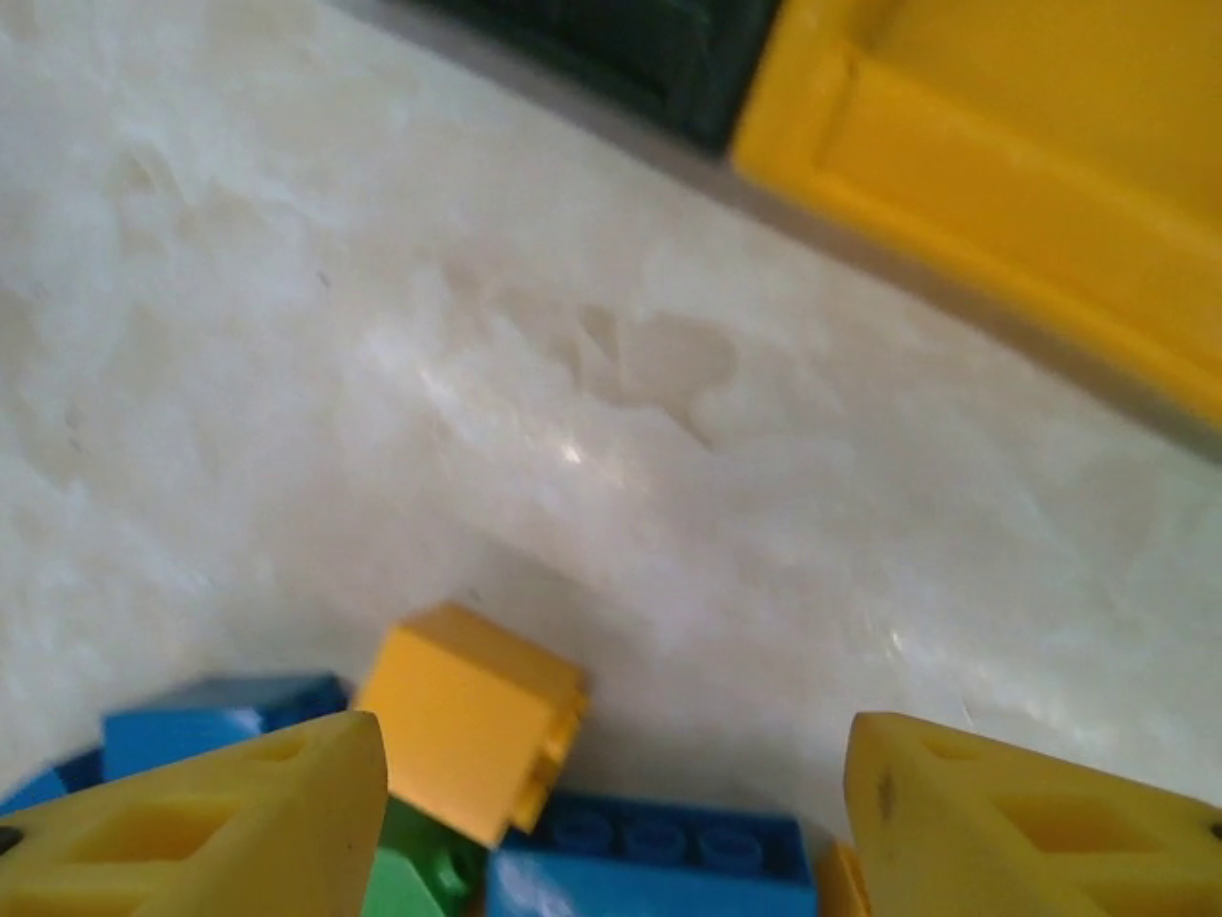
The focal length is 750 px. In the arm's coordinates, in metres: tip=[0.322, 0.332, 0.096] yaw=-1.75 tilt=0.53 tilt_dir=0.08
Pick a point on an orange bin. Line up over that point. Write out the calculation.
Orange bin: at (993, 172)
Going straight down, the gripper lands at: (668, 638)
Error right in the image ≈ 0.060 m
Error up in the image ≈ 0.087 m
Image right, in the arm's axes = (cos(yaw), sin(yaw)) = (cos(-1.75), sin(-1.75)) = (-0.178, -0.984)
Image up, in the arm's axes = (-sin(yaw), cos(yaw)) = (0.984, -0.178)
Move = error right · image right + error up · image up = 0.060 · (-0.178, -0.984) + 0.087 · (0.984, -0.178) = (0.075, -0.075) m
Target = tip + move = (0.322, 0.332) + (0.075, -0.075) = (0.397, 0.257) m
Distance to move = √(0.075² + (-0.075)²) = 0.106 m
Lined up to begin with (within 0.02 m)? 0.106 ≥ 0.02, so no
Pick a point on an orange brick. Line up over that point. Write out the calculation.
Orange brick: at (470, 717)
Going straight down, the gripper lands at: (668, 638)
Error right in the image ≈ -0.037 m
Error up in the image ≈ -0.012 m
Image right, in the arm's axes = (cos(yaw), sin(yaw)) = (cos(-1.75), sin(-1.75)) = (-0.178, -0.984)
Image up, in the arm's axes = (-sin(yaw), cos(yaw)) = (0.984, -0.178)
Move = error right · image right + error up · image up = -0.037 · (-0.178, -0.984) + (-0.012) · (0.984, -0.178) = (-0.005, 0.039) m
Target = tip + move = (0.322, 0.332) + (-0.005, 0.039) = (0.317, 0.371) m
Distance to move = √((-0.005)² + 0.039²) = 0.039 m
Lined up to begin with (within 0.02 m)? 0.039 ≥ 0.02, so no
